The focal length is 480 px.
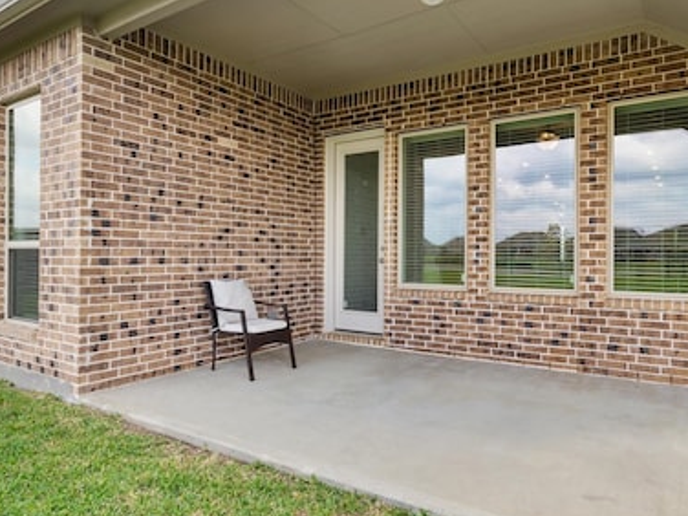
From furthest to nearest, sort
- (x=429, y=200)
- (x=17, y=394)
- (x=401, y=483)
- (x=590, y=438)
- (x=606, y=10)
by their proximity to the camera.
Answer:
(x=429, y=200)
(x=17, y=394)
(x=606, y=10)
(x=590, y=438)
(x=401, y=483)

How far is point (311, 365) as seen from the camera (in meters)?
4.78

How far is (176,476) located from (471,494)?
4.92 ft

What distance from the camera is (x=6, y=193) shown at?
4.77 m

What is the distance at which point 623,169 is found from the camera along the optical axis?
414cm

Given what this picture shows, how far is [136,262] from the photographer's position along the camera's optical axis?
4.25m

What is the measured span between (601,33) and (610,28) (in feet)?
0.36

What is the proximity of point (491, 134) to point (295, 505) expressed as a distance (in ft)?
13.0

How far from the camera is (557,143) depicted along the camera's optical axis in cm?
449

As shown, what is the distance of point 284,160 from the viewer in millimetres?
5769

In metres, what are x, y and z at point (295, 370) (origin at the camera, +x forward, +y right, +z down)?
(4.58, -0.43, 1.04)

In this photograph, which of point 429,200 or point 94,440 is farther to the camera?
point 429,200

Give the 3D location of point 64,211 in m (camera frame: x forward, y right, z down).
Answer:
(4.01, -2.19, -0.38)

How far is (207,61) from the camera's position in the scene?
15.9ft

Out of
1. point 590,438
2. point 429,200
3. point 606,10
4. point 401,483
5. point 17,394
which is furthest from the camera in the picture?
point 429,200

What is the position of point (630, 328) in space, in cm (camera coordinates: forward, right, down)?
(405, 255, 62)

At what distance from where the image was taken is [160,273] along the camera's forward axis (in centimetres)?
443

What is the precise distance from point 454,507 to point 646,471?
111cm

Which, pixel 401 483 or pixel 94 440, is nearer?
pixel 401 483

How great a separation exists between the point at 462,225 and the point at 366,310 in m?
1.62

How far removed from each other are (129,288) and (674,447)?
13.5 ft

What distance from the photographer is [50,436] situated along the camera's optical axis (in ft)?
10.6

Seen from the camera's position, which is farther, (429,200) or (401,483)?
(429,200)
